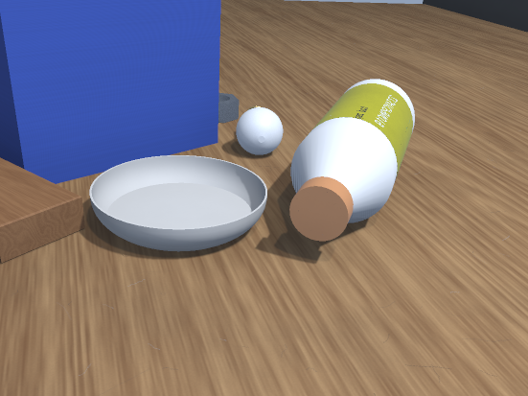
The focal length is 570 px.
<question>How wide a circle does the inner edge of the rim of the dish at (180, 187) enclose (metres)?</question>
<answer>About 0.10 m</answer>
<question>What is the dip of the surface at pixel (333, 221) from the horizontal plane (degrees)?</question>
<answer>About 90 deg</answer>
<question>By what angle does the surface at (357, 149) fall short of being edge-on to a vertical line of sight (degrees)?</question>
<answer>About 56 deg</answer>
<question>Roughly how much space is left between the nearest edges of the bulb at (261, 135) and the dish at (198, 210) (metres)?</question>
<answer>About 0.05 m</answer>
